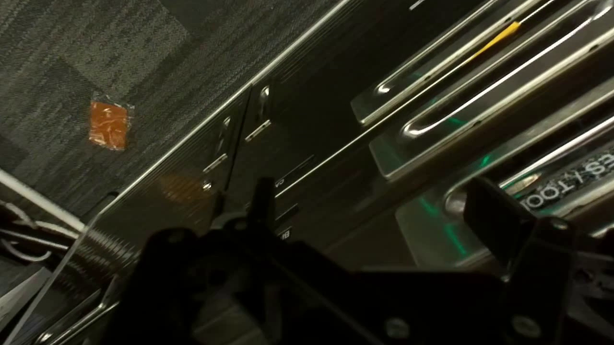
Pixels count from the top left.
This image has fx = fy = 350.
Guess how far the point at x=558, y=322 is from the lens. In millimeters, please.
Roughly 69 mm.
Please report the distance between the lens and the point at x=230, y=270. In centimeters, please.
11.5 cm, roughly.
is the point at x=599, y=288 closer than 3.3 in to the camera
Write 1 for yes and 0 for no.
0
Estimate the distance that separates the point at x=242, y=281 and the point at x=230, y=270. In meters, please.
My estimate is 0.005 m.
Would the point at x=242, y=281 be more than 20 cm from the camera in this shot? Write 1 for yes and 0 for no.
0
